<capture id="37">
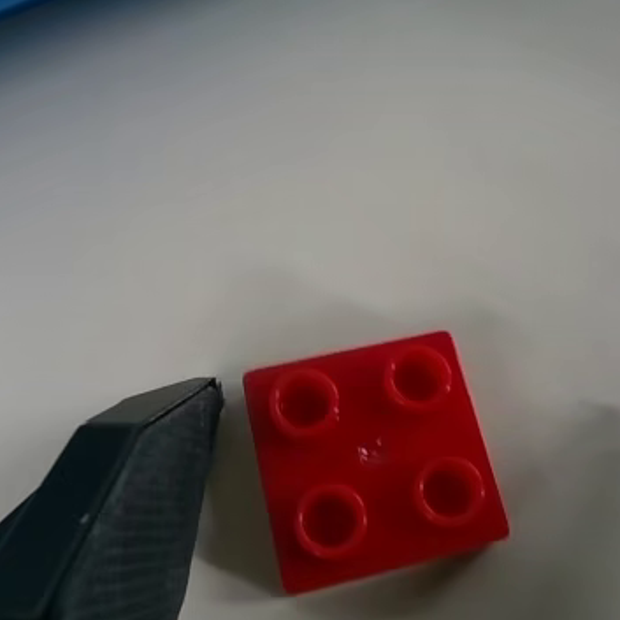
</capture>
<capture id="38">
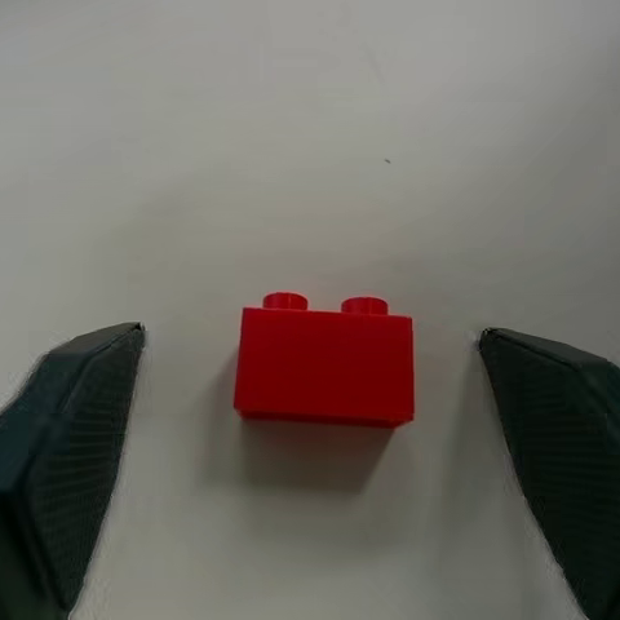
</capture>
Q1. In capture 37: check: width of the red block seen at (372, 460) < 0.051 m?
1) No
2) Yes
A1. 2

